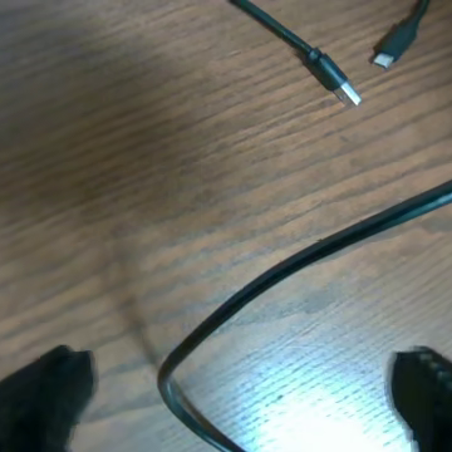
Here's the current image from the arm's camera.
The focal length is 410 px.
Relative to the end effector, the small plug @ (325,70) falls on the right.
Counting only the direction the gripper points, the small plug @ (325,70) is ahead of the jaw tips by 15.3 cm.
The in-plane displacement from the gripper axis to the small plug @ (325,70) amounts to 4.2 cm right and 5.2 cm up.
